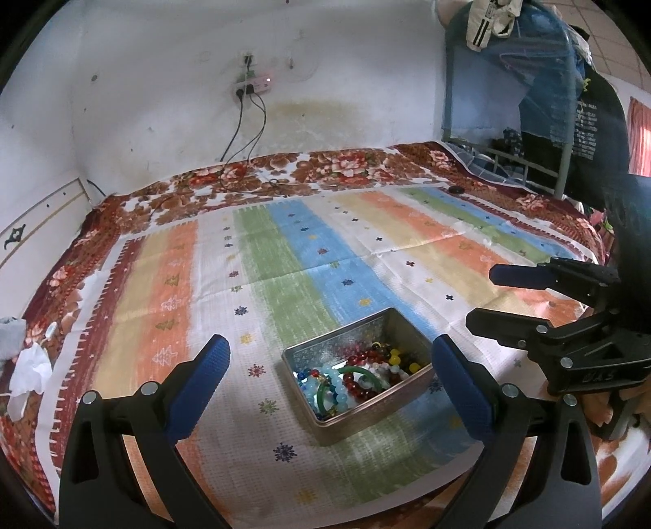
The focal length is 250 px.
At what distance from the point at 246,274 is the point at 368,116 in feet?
3.90

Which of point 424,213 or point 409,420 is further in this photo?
point 424,213

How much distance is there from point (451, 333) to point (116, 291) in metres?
0.68

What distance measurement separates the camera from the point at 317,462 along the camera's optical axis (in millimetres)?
199

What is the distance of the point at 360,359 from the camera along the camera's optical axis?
307 mm

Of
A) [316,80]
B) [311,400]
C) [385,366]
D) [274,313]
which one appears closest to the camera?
[311,400]

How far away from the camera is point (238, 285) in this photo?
44.7 centimetres

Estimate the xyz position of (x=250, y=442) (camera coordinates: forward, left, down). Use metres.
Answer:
(0.209, 0.085, 0.184)

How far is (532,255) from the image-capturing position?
51.4 cm

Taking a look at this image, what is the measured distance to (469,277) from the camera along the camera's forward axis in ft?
1.50

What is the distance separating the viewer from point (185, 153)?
0.98 m

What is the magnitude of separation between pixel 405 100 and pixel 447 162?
0.46m

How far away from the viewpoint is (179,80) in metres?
0.76

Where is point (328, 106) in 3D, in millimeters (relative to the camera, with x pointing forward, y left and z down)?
(1104, 10, -843)

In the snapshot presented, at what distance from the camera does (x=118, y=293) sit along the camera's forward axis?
411mm

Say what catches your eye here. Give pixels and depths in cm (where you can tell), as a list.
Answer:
- floral blanket (326,167): 108.3 cm
- power strip (257,84): 89.5 cm
- green bangle (359,370)
- striped cloth (309,261): 51.5 cm
- silver metal tin (400,396): 22.3 cm

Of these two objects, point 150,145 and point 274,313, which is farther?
point 150,145

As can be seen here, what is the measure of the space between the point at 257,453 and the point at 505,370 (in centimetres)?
34.0
